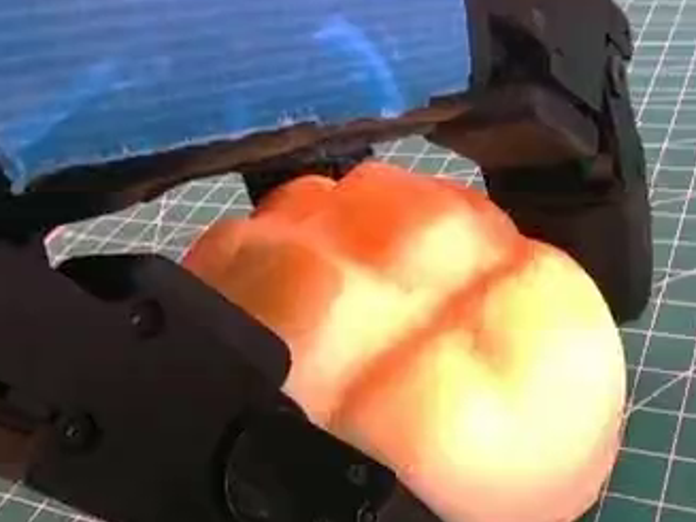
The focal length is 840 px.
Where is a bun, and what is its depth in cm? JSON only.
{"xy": [420, 352], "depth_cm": 12.4}
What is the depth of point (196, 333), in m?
0.09
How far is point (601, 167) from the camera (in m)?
0.13
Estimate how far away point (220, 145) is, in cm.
7.0
